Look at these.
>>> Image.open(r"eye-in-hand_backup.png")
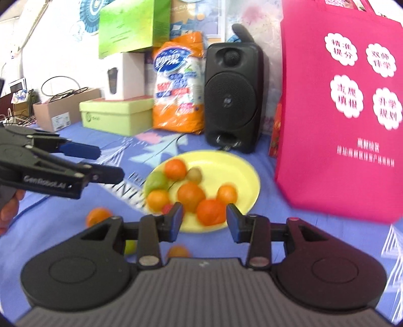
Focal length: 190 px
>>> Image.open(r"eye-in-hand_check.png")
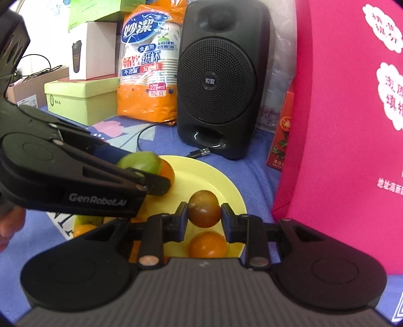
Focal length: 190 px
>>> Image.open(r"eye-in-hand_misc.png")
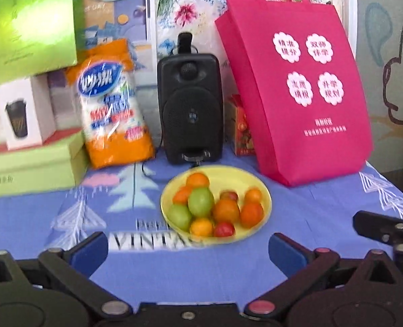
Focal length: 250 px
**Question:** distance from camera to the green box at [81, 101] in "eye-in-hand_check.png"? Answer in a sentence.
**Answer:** Measured from the camera, the green box at [81, 101] in "eye-in-hand_check.png" is 34.9 cm away.

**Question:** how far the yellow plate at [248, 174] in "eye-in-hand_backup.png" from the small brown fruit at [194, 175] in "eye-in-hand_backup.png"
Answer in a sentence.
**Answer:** The small brown fruit at [194, 175] in "eye-in-hand_backup.png" lies at a distance from the yellow plate at [248, 174] in "eye-in-hand_backup.png" of about 9.8 cm.

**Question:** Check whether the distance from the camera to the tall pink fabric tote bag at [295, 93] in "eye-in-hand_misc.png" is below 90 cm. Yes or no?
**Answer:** yes

